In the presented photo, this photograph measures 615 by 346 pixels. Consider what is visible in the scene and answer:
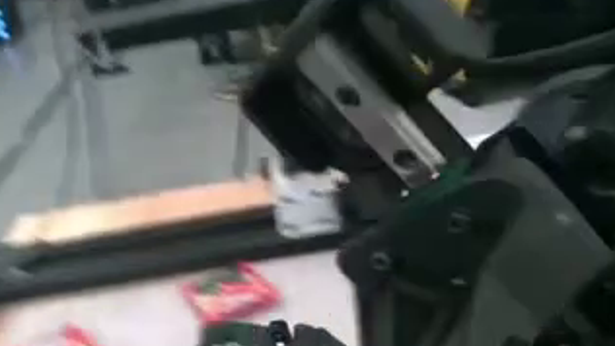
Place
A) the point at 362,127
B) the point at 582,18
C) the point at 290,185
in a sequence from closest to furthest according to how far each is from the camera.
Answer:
the point at 362,127
the point at 582,18
the point at 290,185

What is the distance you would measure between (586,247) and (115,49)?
1.016 metres

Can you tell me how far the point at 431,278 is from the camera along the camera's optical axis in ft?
0.530

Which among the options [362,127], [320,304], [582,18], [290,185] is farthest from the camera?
[290,185]

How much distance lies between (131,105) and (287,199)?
11.106 feet

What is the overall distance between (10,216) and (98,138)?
31.31 inches

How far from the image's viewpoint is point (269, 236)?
575 mm

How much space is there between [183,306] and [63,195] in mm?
2497

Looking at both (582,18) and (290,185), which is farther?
(290,185)

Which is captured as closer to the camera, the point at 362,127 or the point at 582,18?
the point at 362,127

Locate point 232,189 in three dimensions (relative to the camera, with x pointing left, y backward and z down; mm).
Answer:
(84, -691, 19)

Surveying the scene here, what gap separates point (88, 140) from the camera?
3.266 metres

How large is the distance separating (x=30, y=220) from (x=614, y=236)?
660 millimetres

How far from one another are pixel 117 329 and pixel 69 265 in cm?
11.1

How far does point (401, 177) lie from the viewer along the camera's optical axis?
0.575 ft

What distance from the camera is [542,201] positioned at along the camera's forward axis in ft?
0.482

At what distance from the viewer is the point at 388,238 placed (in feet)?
0.537

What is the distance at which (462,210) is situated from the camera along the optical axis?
0.153 m

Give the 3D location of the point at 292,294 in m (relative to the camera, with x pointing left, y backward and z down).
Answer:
(0.013, -0.515, 0.100)

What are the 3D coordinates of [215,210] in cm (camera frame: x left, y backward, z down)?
(9.7, -64.6, 4.0)

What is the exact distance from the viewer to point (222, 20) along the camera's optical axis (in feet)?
3.295

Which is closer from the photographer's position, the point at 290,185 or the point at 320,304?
the point at 320,304

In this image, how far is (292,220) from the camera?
1.906 feet
